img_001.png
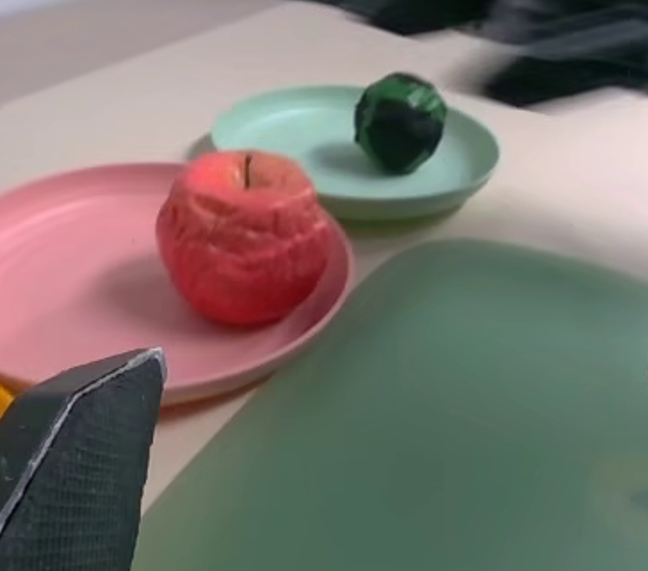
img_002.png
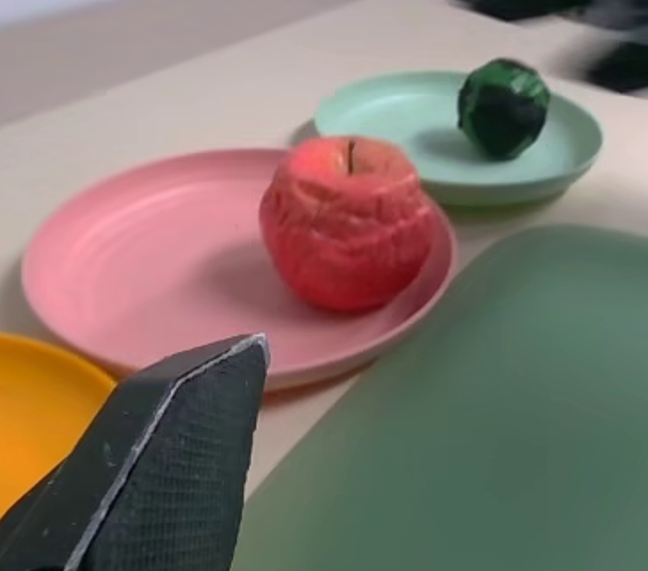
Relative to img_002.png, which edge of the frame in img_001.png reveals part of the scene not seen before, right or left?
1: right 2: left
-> 1
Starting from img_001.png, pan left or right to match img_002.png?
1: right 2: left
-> 2
